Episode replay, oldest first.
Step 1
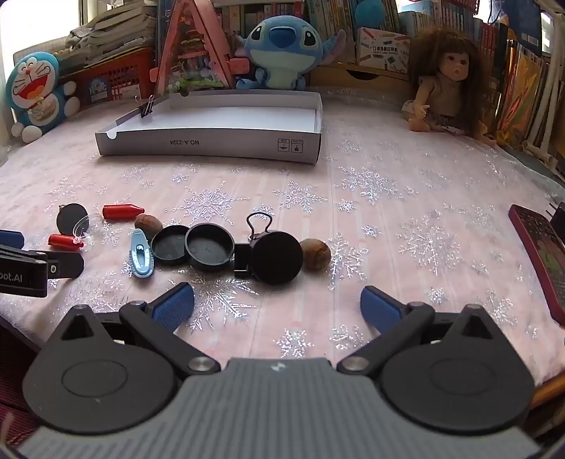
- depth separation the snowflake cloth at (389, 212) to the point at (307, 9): 22.7 cm
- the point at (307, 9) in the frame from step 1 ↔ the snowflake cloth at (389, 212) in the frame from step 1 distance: 52.9 cm
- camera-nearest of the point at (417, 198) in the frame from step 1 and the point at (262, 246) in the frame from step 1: the point at (262, 246) in the frame from step 1
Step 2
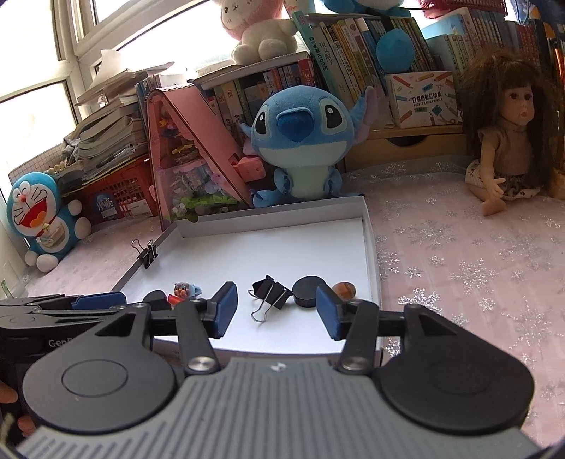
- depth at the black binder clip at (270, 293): 23.4 cm
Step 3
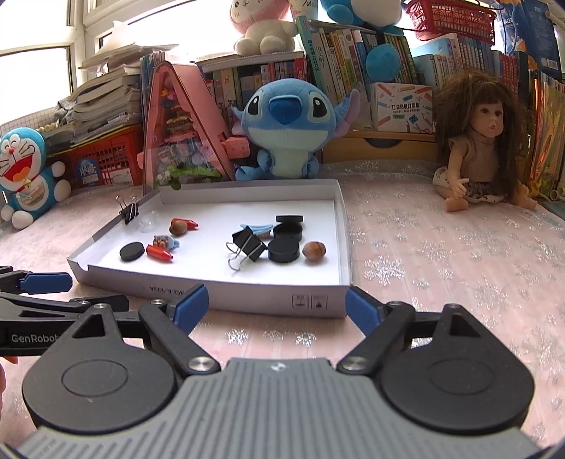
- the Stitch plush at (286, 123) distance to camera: 35.8 cm
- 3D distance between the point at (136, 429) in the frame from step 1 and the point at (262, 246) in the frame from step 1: 12.5 cm
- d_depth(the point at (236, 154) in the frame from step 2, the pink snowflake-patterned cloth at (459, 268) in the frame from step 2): 21.2 cm
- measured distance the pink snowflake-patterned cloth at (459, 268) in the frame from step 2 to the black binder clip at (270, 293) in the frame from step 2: 19.3 cm
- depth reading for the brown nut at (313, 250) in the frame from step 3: 25.6 cm
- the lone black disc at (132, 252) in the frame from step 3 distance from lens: 28.4 cm
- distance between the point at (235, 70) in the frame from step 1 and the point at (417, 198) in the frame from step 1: 42.3 cm
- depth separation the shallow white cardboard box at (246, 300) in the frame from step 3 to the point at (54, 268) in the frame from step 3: 7.1 cm
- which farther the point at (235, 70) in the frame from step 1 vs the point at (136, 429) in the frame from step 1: the point at (235, 70) in the frame from step 1
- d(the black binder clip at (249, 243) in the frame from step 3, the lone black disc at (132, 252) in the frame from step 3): 15.2 cm
